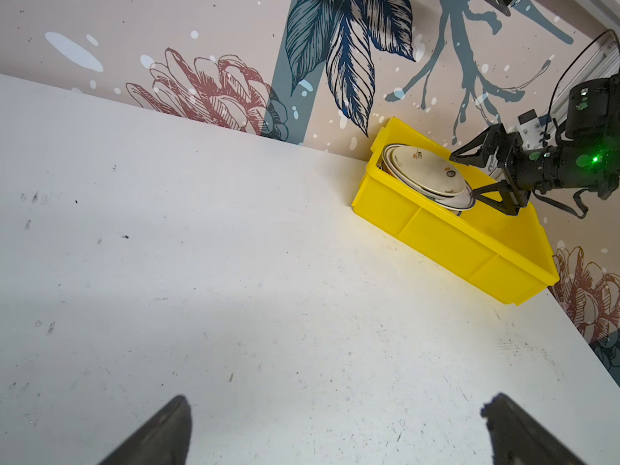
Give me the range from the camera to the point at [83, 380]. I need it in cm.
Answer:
approx. 26.6 centimeters
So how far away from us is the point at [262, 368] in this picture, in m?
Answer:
approx. 0.317 meters
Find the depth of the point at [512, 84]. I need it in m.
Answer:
approx. 0.632 meters
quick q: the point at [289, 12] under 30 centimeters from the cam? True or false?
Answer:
false
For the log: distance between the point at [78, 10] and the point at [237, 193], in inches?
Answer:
approx. 11.9 inches
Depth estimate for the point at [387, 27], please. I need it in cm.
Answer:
approx. 52.0 centimeters
